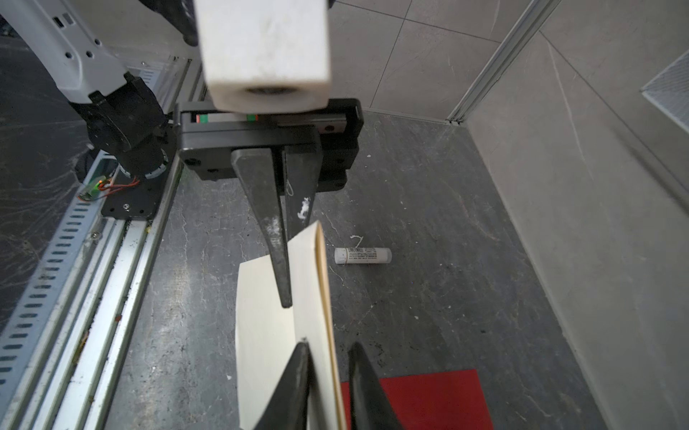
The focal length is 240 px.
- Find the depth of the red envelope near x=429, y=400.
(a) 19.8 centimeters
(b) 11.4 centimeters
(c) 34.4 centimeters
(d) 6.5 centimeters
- (c)
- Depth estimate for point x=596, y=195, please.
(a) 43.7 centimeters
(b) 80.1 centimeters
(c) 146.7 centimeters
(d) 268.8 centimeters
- (a)
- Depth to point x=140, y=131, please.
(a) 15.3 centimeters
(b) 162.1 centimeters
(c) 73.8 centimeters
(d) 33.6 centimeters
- (d)
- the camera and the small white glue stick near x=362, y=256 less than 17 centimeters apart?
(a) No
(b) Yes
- (a)
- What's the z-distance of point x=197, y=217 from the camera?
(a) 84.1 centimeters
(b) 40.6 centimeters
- (b)
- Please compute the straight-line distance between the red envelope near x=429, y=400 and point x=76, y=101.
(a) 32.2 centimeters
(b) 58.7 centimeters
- (b)
